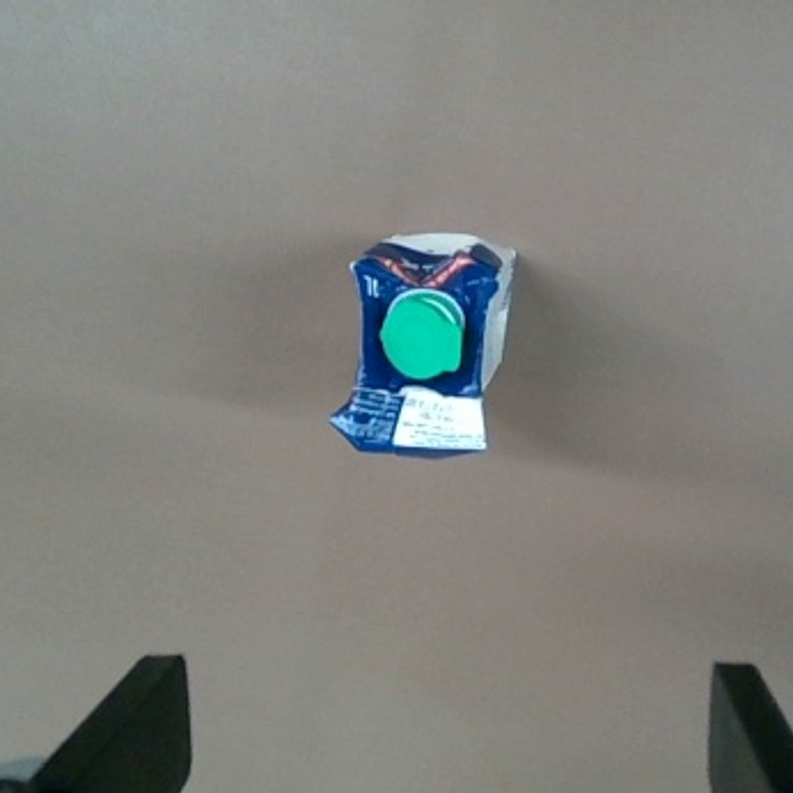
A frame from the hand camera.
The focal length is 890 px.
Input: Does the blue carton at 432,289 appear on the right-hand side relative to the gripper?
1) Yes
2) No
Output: 2)
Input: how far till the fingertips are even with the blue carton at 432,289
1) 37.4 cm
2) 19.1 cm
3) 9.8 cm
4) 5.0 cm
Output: 2)
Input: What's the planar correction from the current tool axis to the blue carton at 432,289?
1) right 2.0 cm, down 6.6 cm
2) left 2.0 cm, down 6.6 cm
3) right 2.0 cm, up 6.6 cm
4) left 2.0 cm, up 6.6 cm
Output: 4)
